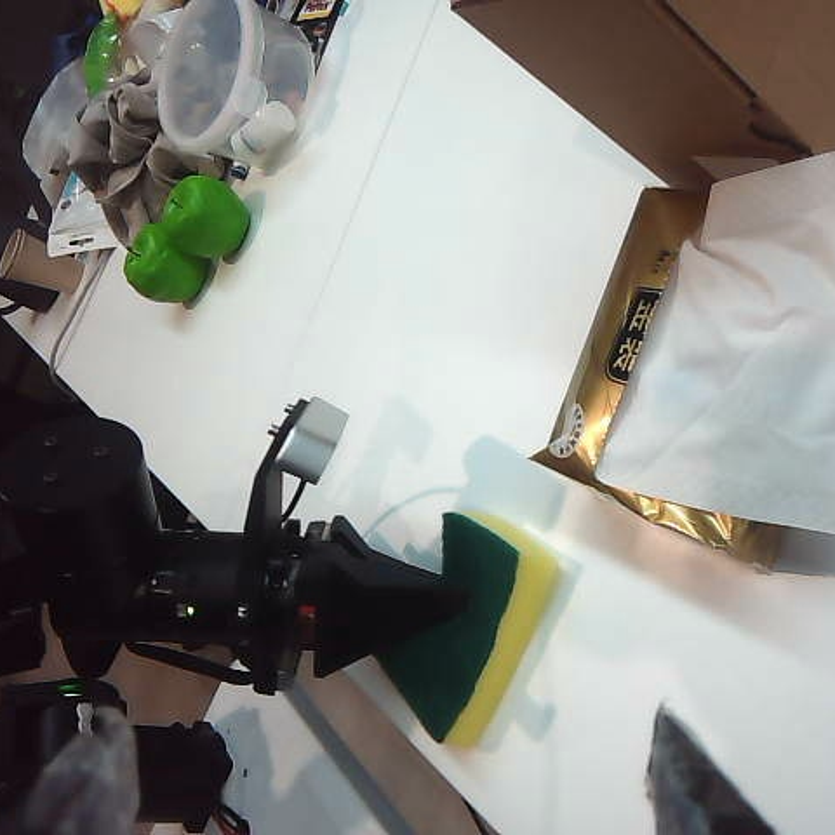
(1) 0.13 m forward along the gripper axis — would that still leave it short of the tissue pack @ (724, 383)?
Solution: yes
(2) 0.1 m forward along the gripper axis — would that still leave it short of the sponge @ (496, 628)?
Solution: yes
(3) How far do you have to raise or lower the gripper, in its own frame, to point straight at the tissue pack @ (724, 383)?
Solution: 0.059 m down
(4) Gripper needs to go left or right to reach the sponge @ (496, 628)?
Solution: right
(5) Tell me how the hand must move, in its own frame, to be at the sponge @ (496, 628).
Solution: 0.017 m right / 0.217 m down / 0.221 m forward
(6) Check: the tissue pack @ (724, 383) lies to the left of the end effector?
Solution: no
